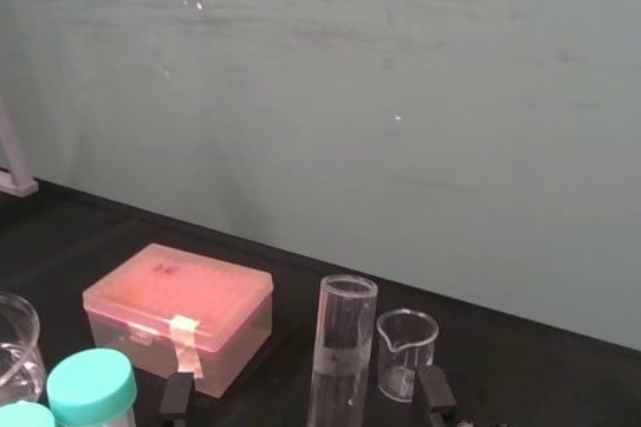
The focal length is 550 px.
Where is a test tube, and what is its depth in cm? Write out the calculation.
Pixel: (346, 316)
Edges: (311, 384), (364, 390)
Apparent size = √((364 - 311)² + (390 - 384)²) = 53 px
True size ≈ 1.7 cm
Distance = focal length · true size / apparent size = 550 · 1.7 / 53 = 17.6 cm
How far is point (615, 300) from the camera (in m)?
0.668
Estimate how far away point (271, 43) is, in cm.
79.1
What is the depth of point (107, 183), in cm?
113.3
